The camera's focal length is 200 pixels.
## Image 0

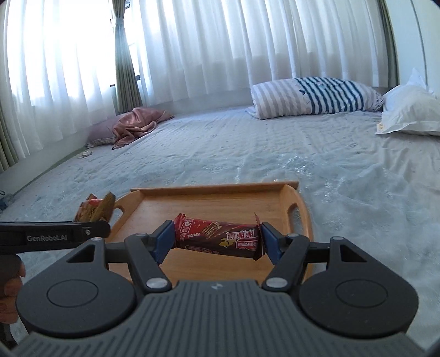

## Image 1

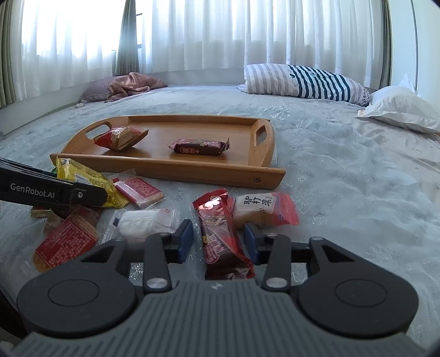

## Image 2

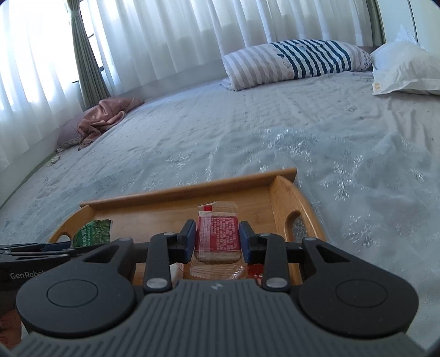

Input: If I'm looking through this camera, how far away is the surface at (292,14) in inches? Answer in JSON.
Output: {"answer_in": 40.7}
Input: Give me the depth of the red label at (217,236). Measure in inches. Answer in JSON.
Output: {"answer_in": 5.0}
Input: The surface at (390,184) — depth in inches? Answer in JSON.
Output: {"answer_in": 7.6}
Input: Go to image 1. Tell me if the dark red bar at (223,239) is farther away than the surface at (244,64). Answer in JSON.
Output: {"answer": false}
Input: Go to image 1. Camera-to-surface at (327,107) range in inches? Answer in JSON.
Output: {"answer_in": 34.1}
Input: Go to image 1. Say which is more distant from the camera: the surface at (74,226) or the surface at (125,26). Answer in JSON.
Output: {"answer": "surface at (125,26)"}
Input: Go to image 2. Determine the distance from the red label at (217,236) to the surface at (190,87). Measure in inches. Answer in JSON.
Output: {"answer_in": 56.8}
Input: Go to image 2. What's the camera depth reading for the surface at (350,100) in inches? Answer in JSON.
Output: {"answer_in": 20.4}
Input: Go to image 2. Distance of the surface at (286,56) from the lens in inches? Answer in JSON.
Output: {"answer_in": 34.9}
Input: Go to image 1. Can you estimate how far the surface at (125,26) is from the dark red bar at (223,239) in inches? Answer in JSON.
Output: {"answer_in": 75.9}
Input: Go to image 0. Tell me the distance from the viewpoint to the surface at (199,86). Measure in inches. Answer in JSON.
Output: {"answer_in": 61.4}
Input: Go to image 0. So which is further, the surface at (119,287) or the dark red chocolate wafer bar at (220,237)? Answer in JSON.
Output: {"answer": "dark red chocolate wafer bar at (220,237)"}
